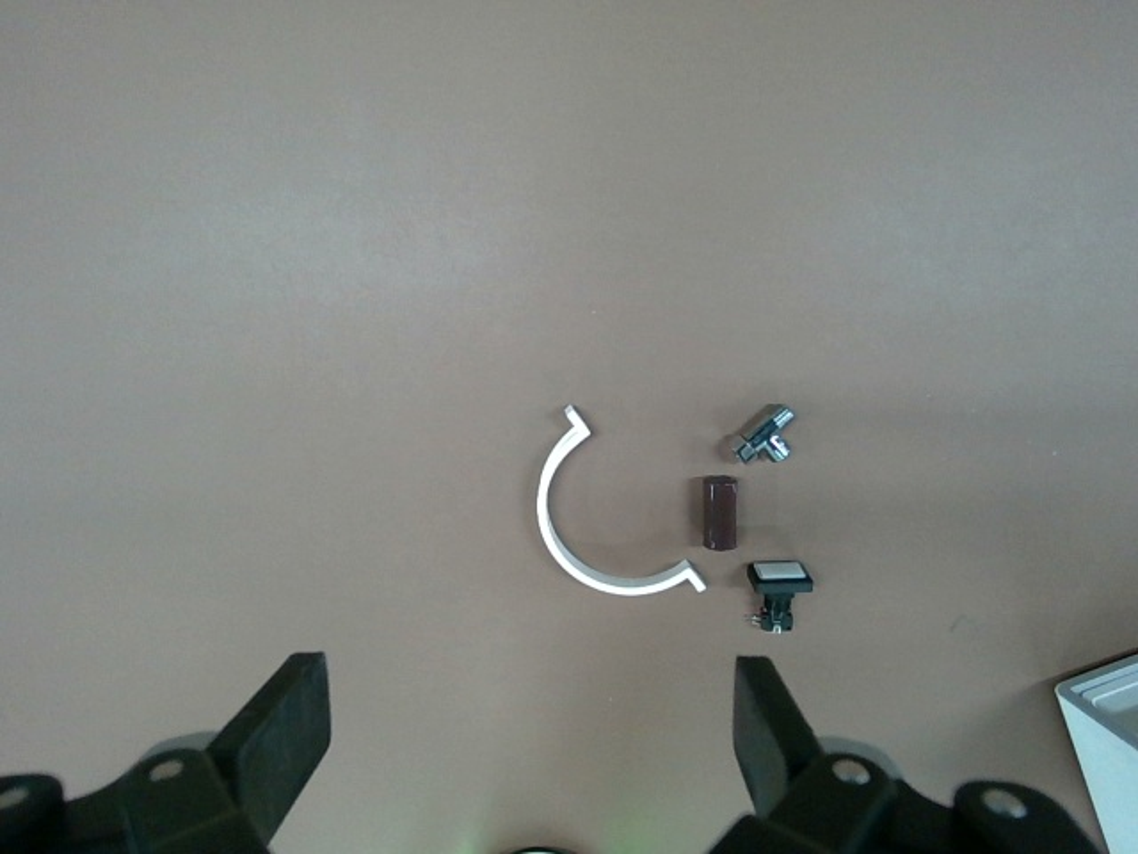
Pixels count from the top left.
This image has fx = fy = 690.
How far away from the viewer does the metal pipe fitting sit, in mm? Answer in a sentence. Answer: The metal pipe fitting is at a depth of 585 millimeters.
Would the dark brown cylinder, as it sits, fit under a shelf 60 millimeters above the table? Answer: Yes
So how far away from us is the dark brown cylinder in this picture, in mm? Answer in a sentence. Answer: From the viewpoint of this photo, the dark brown cylinder is 589 millimeters away.
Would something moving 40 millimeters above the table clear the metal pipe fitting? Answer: Yes
